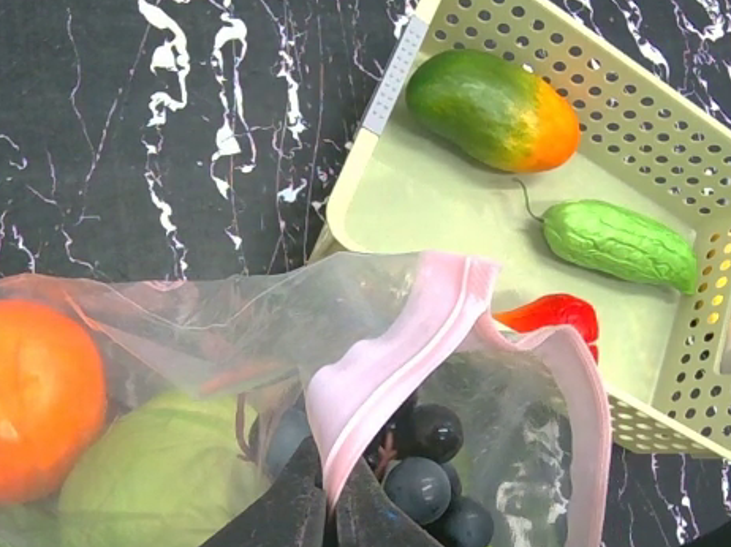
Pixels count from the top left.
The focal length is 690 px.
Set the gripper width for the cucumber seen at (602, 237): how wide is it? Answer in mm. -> About 43 mm
